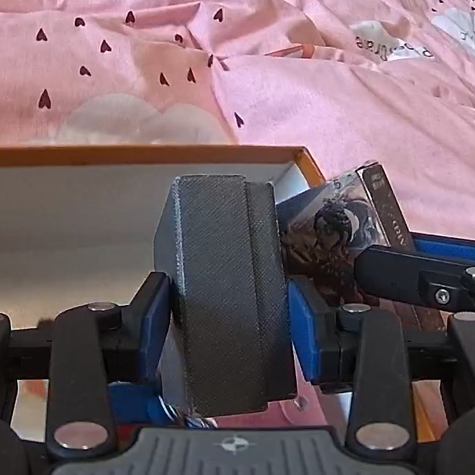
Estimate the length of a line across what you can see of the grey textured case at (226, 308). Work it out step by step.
Actual size ≈ 7.0 cm
Endpoints: (206, 176), (242, 414)
Size in pixels = √((242 − 206)² + (414 − 176)²) = 241 px
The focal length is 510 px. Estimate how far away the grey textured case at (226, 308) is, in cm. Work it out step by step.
Distance from the camera = focal length × actual size ÷ size in pixels = 510 × 7.0 ÷ 241 = 14.8 cm
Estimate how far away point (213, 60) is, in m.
0.508
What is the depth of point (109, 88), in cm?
41.2
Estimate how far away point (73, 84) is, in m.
0.396
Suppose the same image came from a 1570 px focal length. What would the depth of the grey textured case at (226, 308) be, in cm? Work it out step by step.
Distance from the camera = focal length × actual size ÷ size in pixels = 1570 × 7.0 ÷ 241 = 45.6 cm
